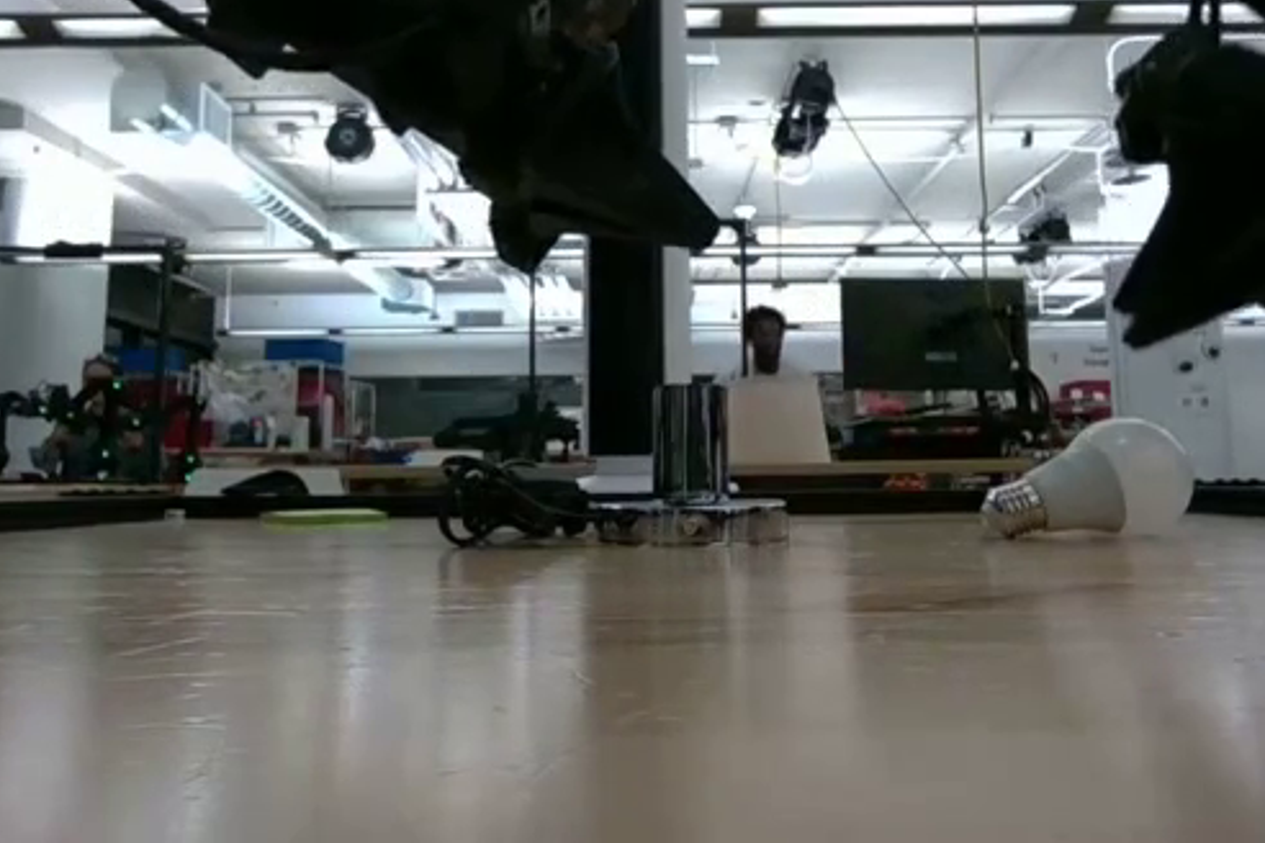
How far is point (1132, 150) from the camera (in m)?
0.461
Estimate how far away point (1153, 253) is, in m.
0.396
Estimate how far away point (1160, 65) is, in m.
0.414
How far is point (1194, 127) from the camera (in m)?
0.420
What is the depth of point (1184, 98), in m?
0.367
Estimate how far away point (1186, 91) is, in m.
0.353
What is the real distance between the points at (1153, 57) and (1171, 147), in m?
0.064
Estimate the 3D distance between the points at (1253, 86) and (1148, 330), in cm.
13.5
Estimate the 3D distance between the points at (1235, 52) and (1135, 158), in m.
0.125
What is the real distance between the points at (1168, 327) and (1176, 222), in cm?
6.3
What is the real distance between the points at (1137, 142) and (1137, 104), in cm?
2.8
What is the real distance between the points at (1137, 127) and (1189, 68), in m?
0.090
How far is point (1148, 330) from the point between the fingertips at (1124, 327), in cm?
2.3
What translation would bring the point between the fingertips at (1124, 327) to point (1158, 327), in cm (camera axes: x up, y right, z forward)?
0.1, 2.3, 1.0
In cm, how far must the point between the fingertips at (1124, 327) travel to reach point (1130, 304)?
2.6
